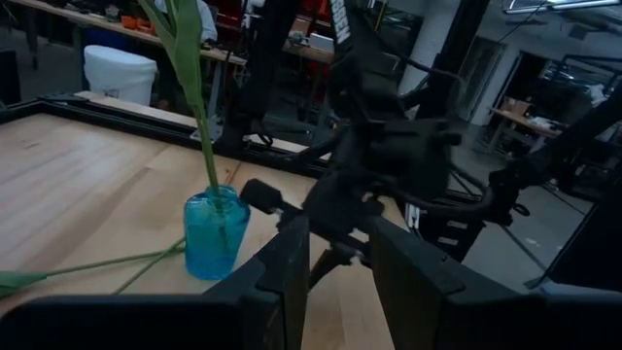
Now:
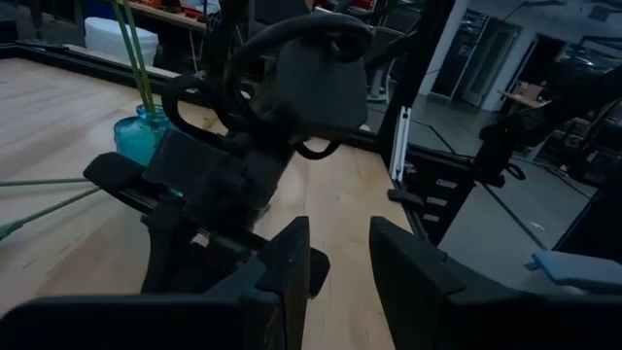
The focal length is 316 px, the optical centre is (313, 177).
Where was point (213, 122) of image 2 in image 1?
[234, 173]
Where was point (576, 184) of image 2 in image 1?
[566, 197]
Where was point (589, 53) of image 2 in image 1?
[570, 69]
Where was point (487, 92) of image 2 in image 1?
[475, 108]
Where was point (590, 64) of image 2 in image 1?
[571, 78]
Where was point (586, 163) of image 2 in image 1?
[575, 177]
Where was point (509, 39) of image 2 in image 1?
[495, 56]
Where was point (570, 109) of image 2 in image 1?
[573, 152]
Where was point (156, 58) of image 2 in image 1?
[155, 84]
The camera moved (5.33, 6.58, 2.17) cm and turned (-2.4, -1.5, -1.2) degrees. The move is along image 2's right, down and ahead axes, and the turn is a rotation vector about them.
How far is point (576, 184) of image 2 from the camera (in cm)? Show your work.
Match in image 1: (566, 197)
Lens distortion: small
Corrected for the turn = (566, 197) rotated by (2.4, 1.5, 1.2) degrees = (579, 190)
Shift in y = 190 - 184 = 6 px, too small to triangulate
Estimated depth ≈ 383.4 cm
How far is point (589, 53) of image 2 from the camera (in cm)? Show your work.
Match in image 1: (570, 69)
Lens distortion: small
Corrected for the turn = (570, 69) rotated by (2.4, 1.5, 1.2) degrees = (591, 57)
Shift in y = 57 - 53 = 4 px, too small to triangulate
Estimated depth ≈ 430.7 cm
